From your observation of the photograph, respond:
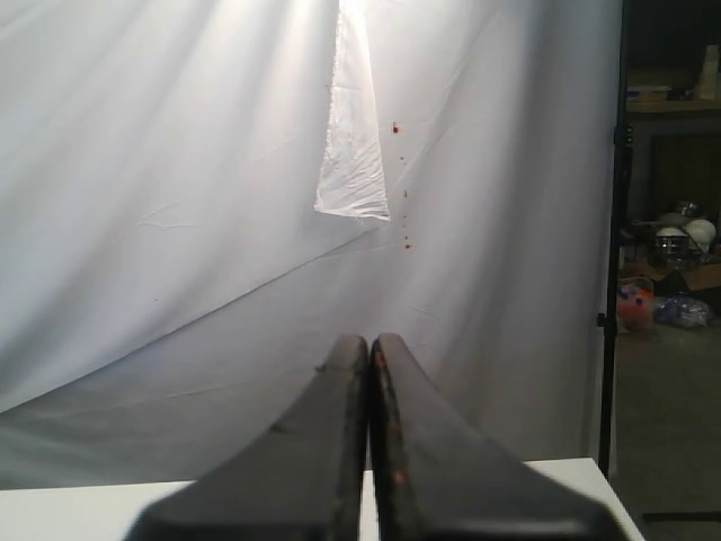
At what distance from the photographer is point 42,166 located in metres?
1.097

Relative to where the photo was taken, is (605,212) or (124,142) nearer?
(124,142)

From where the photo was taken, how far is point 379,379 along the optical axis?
97mm

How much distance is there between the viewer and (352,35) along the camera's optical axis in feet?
4.069

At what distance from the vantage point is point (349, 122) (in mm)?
1265

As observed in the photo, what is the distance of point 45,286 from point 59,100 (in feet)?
1.223

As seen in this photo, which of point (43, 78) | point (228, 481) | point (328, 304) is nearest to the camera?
point (228, 481)

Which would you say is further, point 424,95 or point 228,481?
point 424,95

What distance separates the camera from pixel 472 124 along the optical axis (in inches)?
52.57

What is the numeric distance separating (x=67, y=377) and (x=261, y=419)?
433 millimetres

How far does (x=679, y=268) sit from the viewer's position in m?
4.432

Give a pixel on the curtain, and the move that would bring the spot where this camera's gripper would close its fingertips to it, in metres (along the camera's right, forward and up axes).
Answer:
(170, 225), offset (-0.407, 1.067, 0.080)

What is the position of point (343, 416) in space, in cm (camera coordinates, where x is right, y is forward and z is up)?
(-0.3, 8.2, -2.5)

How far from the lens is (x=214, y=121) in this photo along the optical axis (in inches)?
46.46

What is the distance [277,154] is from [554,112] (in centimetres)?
67.3

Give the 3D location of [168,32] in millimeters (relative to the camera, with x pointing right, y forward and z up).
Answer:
(-386, 1122, 432)

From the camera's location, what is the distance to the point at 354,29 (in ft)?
4.064

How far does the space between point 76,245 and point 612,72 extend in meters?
1.262
